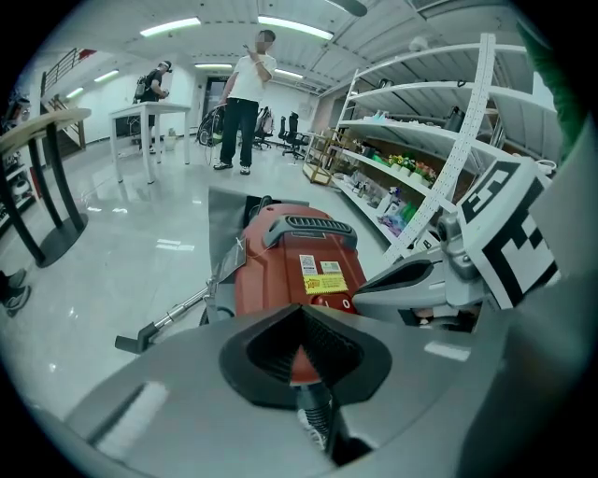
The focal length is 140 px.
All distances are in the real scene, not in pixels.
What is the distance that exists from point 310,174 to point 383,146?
3.910ft

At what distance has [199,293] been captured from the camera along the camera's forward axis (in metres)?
0.455

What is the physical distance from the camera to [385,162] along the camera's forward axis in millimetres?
1262

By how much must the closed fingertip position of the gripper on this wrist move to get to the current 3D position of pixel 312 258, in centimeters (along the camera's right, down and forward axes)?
(1.2, -2.4, 7.7)

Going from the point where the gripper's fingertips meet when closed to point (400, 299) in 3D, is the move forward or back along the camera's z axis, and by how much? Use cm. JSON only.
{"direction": "back", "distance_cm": 2.3}

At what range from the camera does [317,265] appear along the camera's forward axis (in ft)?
0.593

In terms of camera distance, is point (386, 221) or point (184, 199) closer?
point (184, 199)

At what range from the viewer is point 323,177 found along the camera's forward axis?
2.040m

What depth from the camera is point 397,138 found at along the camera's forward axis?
130.1 centimetres

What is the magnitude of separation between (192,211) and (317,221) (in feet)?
3.283

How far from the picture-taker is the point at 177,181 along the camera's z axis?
1098 mm

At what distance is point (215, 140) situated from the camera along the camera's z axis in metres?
1.321

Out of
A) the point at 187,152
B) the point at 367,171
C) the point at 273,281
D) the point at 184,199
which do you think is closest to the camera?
the point at 273,281

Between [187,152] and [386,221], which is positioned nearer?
[386,221]

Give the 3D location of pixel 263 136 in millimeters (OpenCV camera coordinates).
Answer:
(-981, -2805, 3429)

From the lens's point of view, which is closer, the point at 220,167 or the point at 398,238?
the point at 398,238

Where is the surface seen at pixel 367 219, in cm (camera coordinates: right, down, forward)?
(81.2, -18.9, 153.5)

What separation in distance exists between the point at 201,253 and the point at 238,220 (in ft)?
1.484

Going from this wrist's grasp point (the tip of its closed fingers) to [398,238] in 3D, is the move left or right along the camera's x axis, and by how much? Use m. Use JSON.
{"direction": "right", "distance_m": 0.740}

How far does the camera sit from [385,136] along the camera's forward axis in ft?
4.935

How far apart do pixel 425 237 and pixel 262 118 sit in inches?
164.85

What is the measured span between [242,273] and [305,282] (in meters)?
0.079

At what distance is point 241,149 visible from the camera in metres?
1.487

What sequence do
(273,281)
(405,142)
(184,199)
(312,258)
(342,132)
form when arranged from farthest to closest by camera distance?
1. (342,132)
2. (405,142)
3. (184,199)
4. (312,258)
5. (273,281)

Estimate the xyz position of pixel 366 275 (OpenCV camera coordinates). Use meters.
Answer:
(0.434, 0.253, 0.819)

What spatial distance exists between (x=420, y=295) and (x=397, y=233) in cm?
113.0

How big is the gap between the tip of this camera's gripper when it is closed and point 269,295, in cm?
5.6
